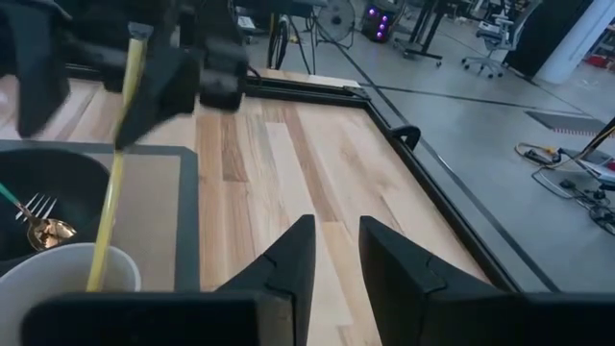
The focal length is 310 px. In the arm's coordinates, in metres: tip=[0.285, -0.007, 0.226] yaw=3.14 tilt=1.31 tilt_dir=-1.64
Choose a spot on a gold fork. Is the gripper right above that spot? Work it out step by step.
Gold fork: pixel (38, 207)
Where the gripper would land: below the picture
Offset right in the picture ≈ -0.258 m
Offset up in the picture ≈ 0.169 m
Picture right, in the arm's axes = (cos(yaw), sin(yaw)) = (cos(3.14), sin(3.14)) = (-1.000, 0.002)
Picture up, in the arm's axes = (-sin(yaw), cos(yaw)) = (-0.002, -1.000)
Move = offset right × picture right + offset up × picture up = -0.258 × (-1.000, 0.002) + 0.169 × (-0.002, -1.000) = (0.258, -0.170) m
Goal = tip + move = (0.285, -0.007) + (0.258, -0.170) = (0.543, -0.177) m
Distance to move = √(0.258² + (-0.170)²) = 0.309 m
Lined up (within 0.02 m)? 0.309 ≥ 0.02, so no
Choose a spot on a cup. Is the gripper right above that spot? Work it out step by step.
Cup: pixel (58, 279)
Where the gripper would land: below the picture
Offset right in the picture ≈ -0.159 m
Offset up in the picture ≈ 0.057 m
Picture right, in the arm's axes = (cos(yaw), sin(yaw)) = (cos(3.14), sin(3.14)) = (-1.000, 0.002)
Picture up, in the arm's axes = (-sin(yaw), cos(yaw)) = (-0.002, -1.000)
Move = offset right × picture right + offset up × picture up = -0.159 × (-1.000, 0.002) + 0.057 × (-0.002, -1.000) = (0.159, -0.057) m
Goal = tip + move = (0.285, -0.007) + (0.159, -0.057) = (0.444, -0.064) m
Distance to move = √(0.159² + (-0.057)²) = 0.169 m
Lined up (within 0.02 m)? 0.169 ≥ 0.02, so no
